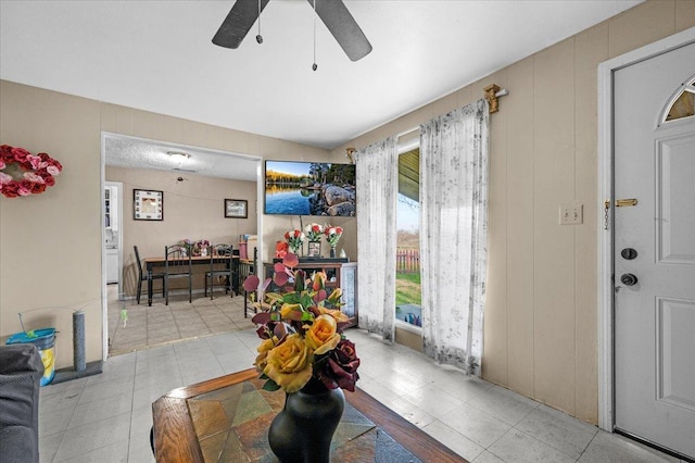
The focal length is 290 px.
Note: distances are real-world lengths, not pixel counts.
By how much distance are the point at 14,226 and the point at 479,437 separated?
12.3 feet

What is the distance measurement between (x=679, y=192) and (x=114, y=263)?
800cm

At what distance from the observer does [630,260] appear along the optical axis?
1674mm

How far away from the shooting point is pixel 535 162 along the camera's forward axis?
2049 mm

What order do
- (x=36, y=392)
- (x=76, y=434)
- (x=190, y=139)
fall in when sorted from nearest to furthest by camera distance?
(x=36, y=392)
(x=76, y=434)
(x=190, y=139)

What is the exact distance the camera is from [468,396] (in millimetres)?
2107

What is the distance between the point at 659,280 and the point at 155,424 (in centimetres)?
246

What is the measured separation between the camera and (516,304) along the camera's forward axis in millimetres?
2156

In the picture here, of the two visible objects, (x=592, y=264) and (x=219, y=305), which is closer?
(x=592, y=264)

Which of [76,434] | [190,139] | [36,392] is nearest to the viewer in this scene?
[36,392]

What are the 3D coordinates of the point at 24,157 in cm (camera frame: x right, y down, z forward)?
(-256, -59, 234)

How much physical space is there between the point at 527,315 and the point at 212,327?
3.42 metres

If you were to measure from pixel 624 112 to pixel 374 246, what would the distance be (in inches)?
90.6

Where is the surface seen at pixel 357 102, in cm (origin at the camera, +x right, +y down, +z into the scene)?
(10, -124, 284)

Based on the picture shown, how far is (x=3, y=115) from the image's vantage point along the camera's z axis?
2.37 meters

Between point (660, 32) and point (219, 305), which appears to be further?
point (219, 305)

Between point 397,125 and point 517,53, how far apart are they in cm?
128

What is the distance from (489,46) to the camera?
198 cm

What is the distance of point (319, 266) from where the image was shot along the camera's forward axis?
343 cm

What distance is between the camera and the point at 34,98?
2467 mm

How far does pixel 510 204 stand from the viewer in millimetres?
2191

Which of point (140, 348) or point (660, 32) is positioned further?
point (140, 348)

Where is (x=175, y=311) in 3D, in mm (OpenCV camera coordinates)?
(-2581, 1197, 4422)
